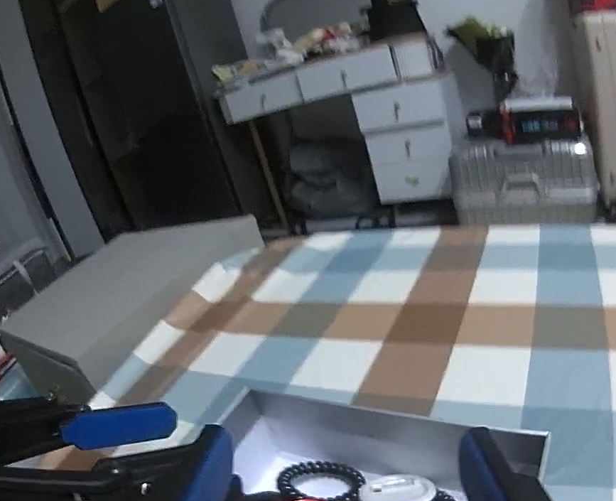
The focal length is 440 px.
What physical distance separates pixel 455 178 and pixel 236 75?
3.781ft

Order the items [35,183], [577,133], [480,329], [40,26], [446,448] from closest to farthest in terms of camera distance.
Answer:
[446,448] → [480,329] → [577,133] → [40,26] → [35,183]

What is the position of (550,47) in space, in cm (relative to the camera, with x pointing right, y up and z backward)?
(101.3, 93.4, -156.1)

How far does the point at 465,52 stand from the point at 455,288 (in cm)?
164.7

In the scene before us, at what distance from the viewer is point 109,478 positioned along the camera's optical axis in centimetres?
12.6

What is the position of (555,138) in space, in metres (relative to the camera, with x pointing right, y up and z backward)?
(0.732, 0.368, -1.150)

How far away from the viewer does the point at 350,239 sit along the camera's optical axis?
61.2cm

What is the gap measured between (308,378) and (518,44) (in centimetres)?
186.8

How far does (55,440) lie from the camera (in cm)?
16.8

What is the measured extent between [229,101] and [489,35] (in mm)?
1123

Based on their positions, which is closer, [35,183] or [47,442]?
[47,442]

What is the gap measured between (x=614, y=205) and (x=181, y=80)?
1.866 m

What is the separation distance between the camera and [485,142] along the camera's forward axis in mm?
1321

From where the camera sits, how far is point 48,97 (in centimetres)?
242.9

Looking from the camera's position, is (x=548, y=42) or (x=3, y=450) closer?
(x=3, y=450)

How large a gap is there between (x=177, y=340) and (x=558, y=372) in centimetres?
40.2

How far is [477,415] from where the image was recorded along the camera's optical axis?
265 mm

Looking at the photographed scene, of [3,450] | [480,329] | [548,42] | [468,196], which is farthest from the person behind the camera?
[548,42]

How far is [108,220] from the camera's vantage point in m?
2.730

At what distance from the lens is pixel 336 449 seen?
0.250m

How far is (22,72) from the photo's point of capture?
2414 mm

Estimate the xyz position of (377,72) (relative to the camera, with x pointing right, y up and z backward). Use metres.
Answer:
(0.242, 0.669, -1.521)

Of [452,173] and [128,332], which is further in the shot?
[452,173]
